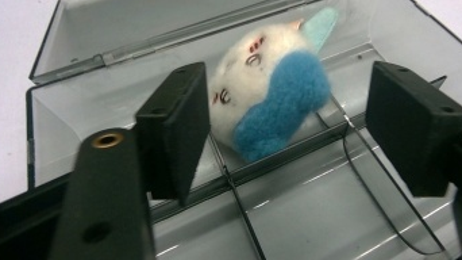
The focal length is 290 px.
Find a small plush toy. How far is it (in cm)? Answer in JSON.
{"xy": [273, 91], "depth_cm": 12.2}
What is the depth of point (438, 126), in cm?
7.2
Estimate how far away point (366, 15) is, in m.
0.180
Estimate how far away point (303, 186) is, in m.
0.141
